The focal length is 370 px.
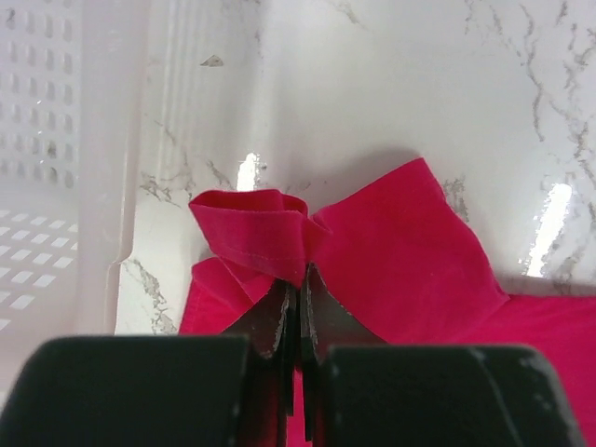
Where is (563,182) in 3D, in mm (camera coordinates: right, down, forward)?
(149, -24, 207)

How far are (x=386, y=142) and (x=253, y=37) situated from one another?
3.53 inches

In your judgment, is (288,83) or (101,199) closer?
(101,199)

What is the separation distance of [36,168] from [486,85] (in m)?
0.26

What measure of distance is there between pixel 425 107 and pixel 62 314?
0.661ft

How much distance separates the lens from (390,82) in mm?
194

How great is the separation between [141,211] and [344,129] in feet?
0.43

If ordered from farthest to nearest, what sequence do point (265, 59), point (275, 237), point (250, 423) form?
point (265, 59), point (275, 237), point (250, 423)

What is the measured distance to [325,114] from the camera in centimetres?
20.0

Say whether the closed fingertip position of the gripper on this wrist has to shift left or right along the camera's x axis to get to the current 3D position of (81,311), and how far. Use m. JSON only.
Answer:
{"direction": "left", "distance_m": 0.076}

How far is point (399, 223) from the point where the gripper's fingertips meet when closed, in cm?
8.7

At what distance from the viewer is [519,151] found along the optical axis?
0.20 metres

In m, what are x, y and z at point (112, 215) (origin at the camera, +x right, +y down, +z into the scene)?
(-0.060, -0.003, 0.114)

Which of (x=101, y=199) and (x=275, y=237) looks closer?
(x=101, y=199)

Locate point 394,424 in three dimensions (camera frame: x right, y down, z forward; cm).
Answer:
(0.7, 1.6, 2.9)

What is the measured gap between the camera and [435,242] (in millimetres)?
212

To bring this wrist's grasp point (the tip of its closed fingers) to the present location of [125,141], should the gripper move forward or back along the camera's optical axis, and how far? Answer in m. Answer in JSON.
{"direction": "back", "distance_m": 0.041}

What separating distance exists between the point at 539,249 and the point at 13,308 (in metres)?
0.28

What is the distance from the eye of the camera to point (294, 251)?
13.7 cm

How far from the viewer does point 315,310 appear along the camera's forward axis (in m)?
0.09

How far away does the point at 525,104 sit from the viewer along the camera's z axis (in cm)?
19.5

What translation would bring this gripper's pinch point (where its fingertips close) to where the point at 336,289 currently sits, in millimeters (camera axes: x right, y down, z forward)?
(21, 19, 63)

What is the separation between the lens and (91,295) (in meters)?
0.12

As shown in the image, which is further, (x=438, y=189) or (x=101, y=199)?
(x=438, y=189)

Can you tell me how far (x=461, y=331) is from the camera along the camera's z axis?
222mm

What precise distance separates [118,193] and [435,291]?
0.18m

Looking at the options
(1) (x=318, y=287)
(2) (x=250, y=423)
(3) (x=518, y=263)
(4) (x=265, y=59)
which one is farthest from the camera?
(3) (x=518, y=263)
